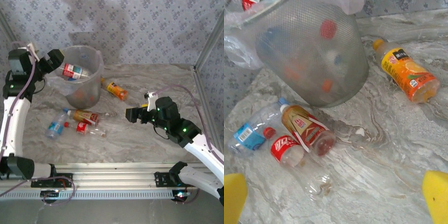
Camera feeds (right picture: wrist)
**Question:** Are you pointing at the bin at (308,51) closely enough that the miss is under 0.032 meters? Answer yes or no.
**Answer:** no

**Question:** Compute the distance along the gripper's forward axis from the finger tips to the orange bottle at (406,75). Use a full sentence.
**Answer:** Along the tool axis, the orange bottle at (406,75) sits beyond the tool tip by 0.290 meters.

**Question:** Would the hand remain short of the bin at (308,51) following a 0.5 meters forward move along its axis? Answer yes or no.
**Answer:** no

**Question:** Is the orange bottle at (406,75) located on the left relative to the gripper in this image? Answer yes or no.
**Answer:** no

